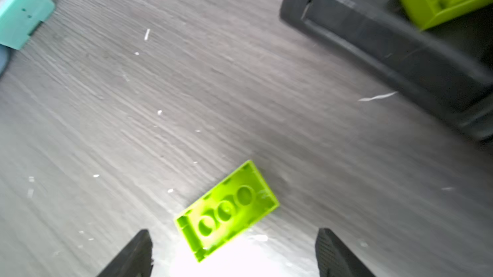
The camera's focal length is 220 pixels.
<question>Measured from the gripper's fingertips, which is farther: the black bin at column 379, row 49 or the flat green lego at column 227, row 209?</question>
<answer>The black bin</answer>
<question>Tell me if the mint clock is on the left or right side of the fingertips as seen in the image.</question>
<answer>Left</answer>
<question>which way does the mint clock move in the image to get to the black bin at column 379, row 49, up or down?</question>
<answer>Down</answer>
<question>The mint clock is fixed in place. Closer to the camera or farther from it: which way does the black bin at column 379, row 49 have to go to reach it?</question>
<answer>Farther</answer>
